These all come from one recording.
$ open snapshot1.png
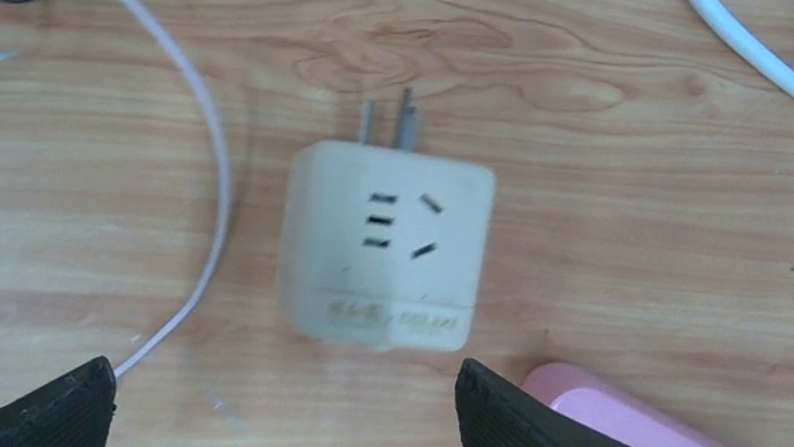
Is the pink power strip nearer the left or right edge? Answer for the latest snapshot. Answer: Right.
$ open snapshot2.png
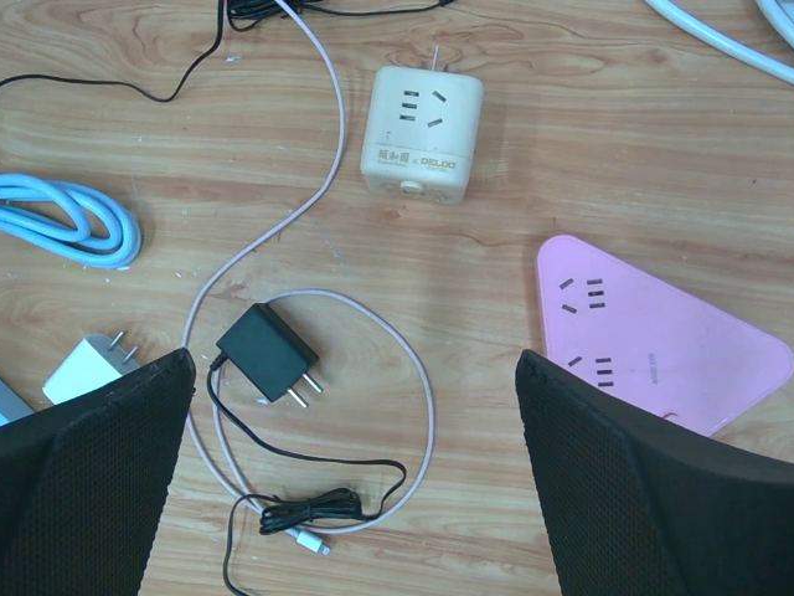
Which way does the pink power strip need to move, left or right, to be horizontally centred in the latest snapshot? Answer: Left.
